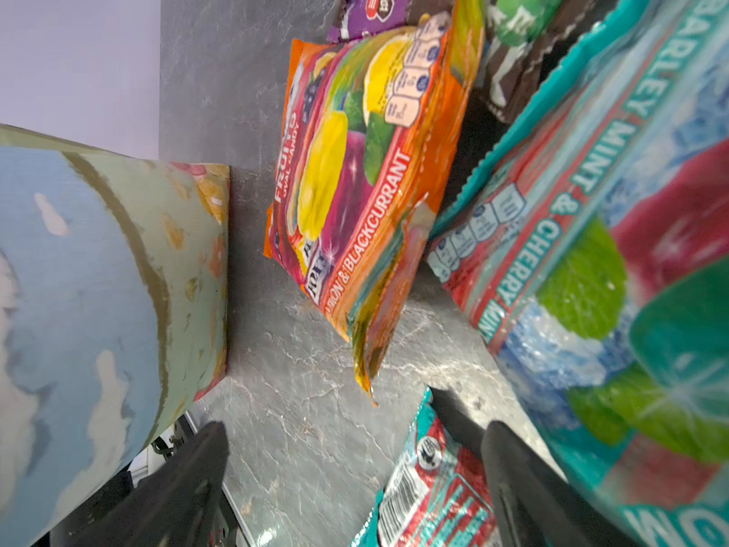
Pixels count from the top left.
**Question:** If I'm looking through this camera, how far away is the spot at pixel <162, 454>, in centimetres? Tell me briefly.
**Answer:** That's 42.6 centimetres.

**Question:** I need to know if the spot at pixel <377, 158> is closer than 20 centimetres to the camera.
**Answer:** yep

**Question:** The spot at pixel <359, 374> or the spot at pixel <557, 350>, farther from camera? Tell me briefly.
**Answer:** That's the spot at pixel <359, 374>.

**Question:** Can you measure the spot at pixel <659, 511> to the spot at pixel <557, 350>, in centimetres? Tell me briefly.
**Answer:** Roughly 3.8 centimetres in a straight line.

